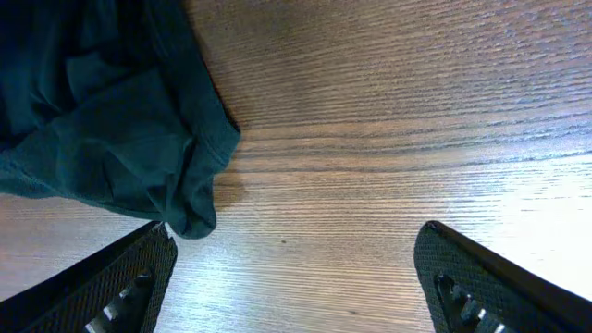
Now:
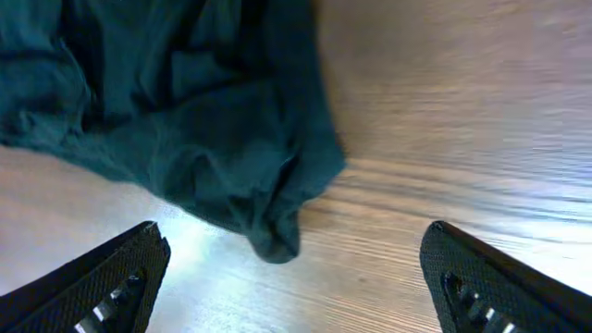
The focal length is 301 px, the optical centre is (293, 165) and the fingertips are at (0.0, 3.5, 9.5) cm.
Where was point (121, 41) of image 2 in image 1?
[13, 54]
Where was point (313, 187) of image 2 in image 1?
[214, 160]
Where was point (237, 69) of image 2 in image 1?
[126, 65]
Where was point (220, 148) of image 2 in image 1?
[121, 139]
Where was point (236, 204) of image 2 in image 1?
[154, 193]
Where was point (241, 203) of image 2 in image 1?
[159, 190]
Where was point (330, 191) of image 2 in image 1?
[236, 164]
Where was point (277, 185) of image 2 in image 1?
[184, 166]
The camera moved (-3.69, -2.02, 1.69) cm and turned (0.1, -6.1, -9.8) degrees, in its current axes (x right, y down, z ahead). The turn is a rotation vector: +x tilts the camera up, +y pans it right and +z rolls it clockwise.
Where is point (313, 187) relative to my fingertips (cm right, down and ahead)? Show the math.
Match in image 1: (214, 160)
Lens distortion: small
Corrected for the turn = (214, 160) rotated by (-0.1, 6.1, 9.8) degrees = (249, 150)
Shift in x = 249 - 313 = -64 px
Pixels from centre = 249 - 293 = -44 px
Depth = (focal length * move right - pixels from centre * move ahead) / shift = (301 * (-3.69) - (-44) * 1.69) / (-64) = (-1110.69 - (-74.36)) / (-64) = -1036.33 / (-64) = 16.2 cm
Right of the camera = (x - centre x) * depth / focal length = (313 - 293) * 16.2 / 301 = 1.1 cm
Down from the camera = (y - centre y) * depth / focal length = (187 - 165) * 16.2 / 301 = 1.2 cm
From the fingertips = (right, down, depth) - fingertips = (1.1, 1.2, 16.2) - (0.0, 3.5, 9.5) = (1.1, -2.3, 6.7) cm
Between the fingers? no
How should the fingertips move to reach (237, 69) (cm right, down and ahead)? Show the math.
Match in image 1: (126, 65)
Lens distortion: small
Corrected for the turn = (126, 65) rotated by (-0.1, 6.1, 9.8) degrees = (184, 47)
Shift in x = 184 - 237 = -53 px
Pixels from centre = 184 - 293 = -109 px
Depth = (focal length * move right - pixels from centre * move ahead) / shift = (301 * (-3.69) - (-109) * 1.69) / (-53) = (-1110.69 - (-184.21)) / (-53) = -926.48 / (-53) = 17.5 cm
Right of the camera = (x - centre x) * depth / focal length = (237 - 293) * 17.5 / 301 = -3.3 cm
Down from the camera = (y - centre y) * depth / focal length = (69 - 165) * 17.5 / 301 = -5.6 cm
From the fingertips = (right, down, depth) - fingertips = (-3.3, -5.6, 17.5) - (0.0, 3.5, 9.5) = (-3.3, -9.1, 8.0) cm
Between the fingers? no
